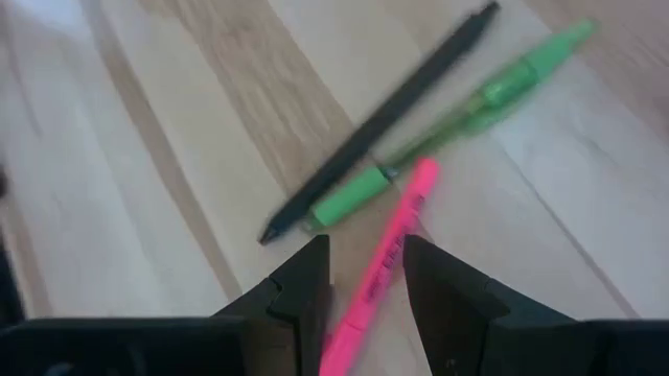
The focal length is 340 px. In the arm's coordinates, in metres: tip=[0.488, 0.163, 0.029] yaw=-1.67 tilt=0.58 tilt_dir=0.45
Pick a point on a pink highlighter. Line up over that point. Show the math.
Pink highlighter: pixel (382, 260)
Spot straight below the gripper: (386, 244)
Error right in the image ≈ -0.001 m
Error up in the image ≈ -0.006 m
Image right, in the arm's axes = (cos(yaw), sin(yaw)) = (cos(-1.67), sin(-1.67)) = (-0.099, -0.995)
Image up, in the arm's axes = (-sin(yaw), cos(yaw)) = (0.995, -0.099)
Move = error right × image right + error up × image up = -0.001 × (-0.099, -0.995) + (-0.006) × (0.995, -0.099) = (-0.006, 0.002) m
Goal = tip + move = (0.488, 0.163) + (-0.006, 0.002) = (0.482, 0.165) m
Distance to move = √((-0.006)² + 0.002²) = 0.006 m
Lined up to begin with (within 0.02 m)? 0.006 < 0.02, so yes
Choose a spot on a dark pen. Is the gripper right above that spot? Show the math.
Dark pen: pixel (377, 124)
Spot straight below the gripper: (386, 244)
Error right in the image ≈ -0.003 m
Error up in the image ≈ 0.053 m
Image right, in the arm's axes = (cos(yaw), sin(yaw)) = (cos(-1.67), sin(-1.67)) = (-0.099, -0.995)
Image up, in the arm's axes = (-sin(yaw), cos(yaw)) = (0.995, -0.099)
Move = error right × image right + error up × image up = -0.003 × (-0.099, -0.995) + 0.053 × (0.995, -0.099) = (0.053, -0.002) m
Goal = tip + move = (0.488, 0.163) + (0.053, -0.002) = (0.541, 0.161) m
Distance to move = √(0.053² + (-0.002)²) = 0.053 m
Lined up (within 0.02 m)? 0.053 ≥ 0.02, so no
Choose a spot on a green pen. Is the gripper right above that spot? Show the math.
Green pen: pixel (471, 104)
Spot straight below the gripper: (386, 244)
Error right in the image ≈ 0.036 m
Error up in the image ≈ 0.057 m
Image right, in the arm's axes = (cos(yaw), sin(yaw)) = (cos(-1.67), sin(-1.67)) = (-0.099, -0.995)
Image up, in the arm's axes = (-sin(yaw), cos(yaw)) = (0.995, -0.099)
Move = error right × image right + error up × image up = 0.036 × (-0.099, -0.995) + 0.057 × (0.995, -0.099) = (0.053, -0.041) m
Goal = tip + move = (0.488, 0.163) + (0.053, -0.041) = (0.541, 0.122) m
Distance to move = √(0.053² + (-0.041)²) = 0.067 m
Lined up (within 0.02 m)? 0.067 ≥ 0.02, so no
